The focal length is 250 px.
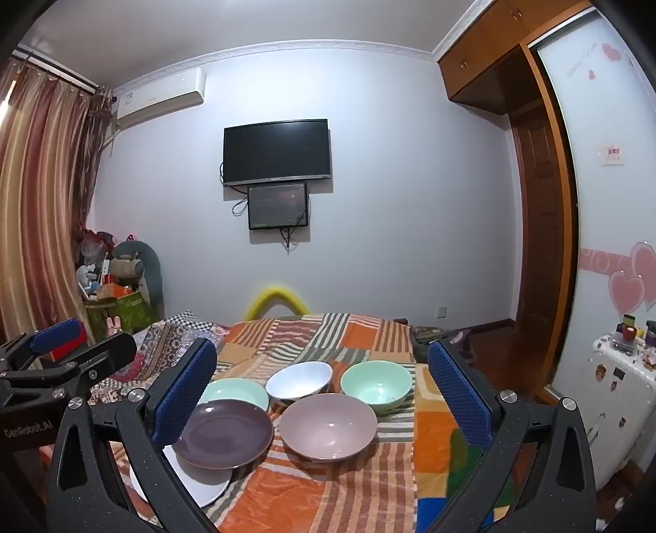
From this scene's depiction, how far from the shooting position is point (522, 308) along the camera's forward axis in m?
1.708

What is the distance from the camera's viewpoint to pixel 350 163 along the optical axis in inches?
63.33

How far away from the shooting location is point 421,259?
1743 mm

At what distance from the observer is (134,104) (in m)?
1.270

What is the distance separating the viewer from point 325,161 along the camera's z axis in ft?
5.062

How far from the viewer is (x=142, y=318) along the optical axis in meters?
1.424

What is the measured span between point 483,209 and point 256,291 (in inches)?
73.57

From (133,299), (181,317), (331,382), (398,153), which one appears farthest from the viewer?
(398,153)

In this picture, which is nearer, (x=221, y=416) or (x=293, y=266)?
(x=221, y=416)

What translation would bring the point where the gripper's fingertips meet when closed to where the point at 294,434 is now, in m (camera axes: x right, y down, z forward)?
(-0.044, 0.228, 0.221)

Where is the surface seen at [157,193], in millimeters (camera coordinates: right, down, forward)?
(-1230, -595, 1554)

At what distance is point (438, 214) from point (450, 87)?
3.693 ft

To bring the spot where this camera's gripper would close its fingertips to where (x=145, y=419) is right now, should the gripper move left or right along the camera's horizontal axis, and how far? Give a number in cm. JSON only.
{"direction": "left", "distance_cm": 5.5}

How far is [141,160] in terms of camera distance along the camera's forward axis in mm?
1496

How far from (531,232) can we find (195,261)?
266.3 cm

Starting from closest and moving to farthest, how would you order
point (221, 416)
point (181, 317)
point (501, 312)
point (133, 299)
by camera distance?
point (221, 416) → point (181, 317) → point (133, 299) → point (501, 312)

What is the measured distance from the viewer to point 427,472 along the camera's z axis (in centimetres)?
26.0

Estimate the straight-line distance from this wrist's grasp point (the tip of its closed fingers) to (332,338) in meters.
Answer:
0.743

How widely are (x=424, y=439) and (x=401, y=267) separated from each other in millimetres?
1507

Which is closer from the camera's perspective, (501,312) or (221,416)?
(221,416)

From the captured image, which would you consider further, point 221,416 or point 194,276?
point 194,276

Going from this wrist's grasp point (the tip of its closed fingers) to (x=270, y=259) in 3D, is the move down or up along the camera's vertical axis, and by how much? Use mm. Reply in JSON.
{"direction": "up", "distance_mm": 122}

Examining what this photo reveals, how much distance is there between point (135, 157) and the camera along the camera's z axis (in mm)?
1486

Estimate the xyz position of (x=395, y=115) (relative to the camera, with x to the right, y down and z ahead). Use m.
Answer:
(0.550, -1.166, 1.561)

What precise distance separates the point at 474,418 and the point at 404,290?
1.797 metres

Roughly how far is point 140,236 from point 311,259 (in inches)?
53.17

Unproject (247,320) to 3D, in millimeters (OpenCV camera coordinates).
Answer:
(-517, 334, 1710)
